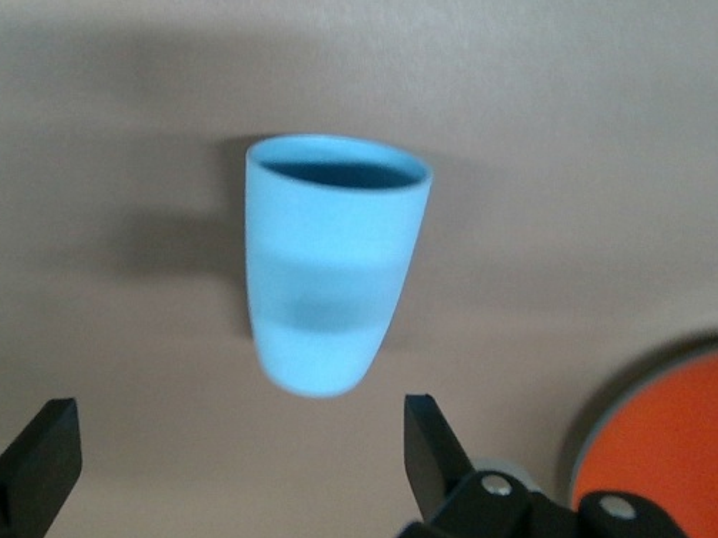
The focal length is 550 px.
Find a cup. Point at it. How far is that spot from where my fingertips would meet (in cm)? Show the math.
Where the fingertips would meet: at (242, 405), depth ~ 16.4 cm
Cup: at (337, 203), depth ~ 20.4 cm
Forward = object depth - fingertip depth = 20.4 - 16.4 = 4.0 cm
Right of the fingertips ~ 3.2 cm
Down from the fingertips ~ -6.0 cm
Distance = sqrt(forward**2 + right**2 + down**2) = sqrt(4.0**2 + 3.2**2 + (-6.0)**2) = 7.9 cm
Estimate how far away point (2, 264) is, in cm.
29.5
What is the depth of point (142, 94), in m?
0.266
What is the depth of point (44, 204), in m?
0.284
